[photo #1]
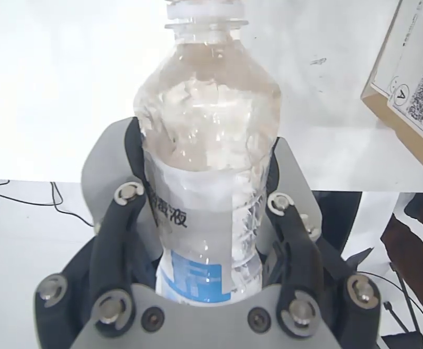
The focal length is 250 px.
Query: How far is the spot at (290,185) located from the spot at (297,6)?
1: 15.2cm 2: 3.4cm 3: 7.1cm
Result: 1
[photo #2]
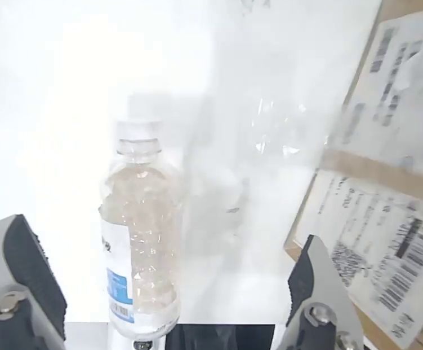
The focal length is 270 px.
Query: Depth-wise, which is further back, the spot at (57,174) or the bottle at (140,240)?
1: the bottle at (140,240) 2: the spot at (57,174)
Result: 2
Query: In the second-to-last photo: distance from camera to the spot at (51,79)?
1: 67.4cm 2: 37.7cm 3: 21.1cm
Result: 3
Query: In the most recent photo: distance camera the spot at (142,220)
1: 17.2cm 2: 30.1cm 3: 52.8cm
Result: 1
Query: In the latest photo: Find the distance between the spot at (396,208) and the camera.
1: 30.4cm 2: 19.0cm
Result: 2
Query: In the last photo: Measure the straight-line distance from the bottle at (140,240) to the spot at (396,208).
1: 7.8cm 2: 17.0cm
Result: 2
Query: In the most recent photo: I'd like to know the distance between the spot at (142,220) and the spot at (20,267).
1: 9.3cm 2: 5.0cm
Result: 1
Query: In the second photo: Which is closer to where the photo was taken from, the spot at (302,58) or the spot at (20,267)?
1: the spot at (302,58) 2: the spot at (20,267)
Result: 2
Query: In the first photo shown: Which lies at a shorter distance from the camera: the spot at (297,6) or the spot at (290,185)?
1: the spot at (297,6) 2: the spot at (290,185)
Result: 2
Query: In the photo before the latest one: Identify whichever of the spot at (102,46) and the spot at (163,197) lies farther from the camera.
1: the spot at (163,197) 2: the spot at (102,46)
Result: 2
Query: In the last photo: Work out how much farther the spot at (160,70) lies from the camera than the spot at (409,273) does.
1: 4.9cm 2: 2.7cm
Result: 1
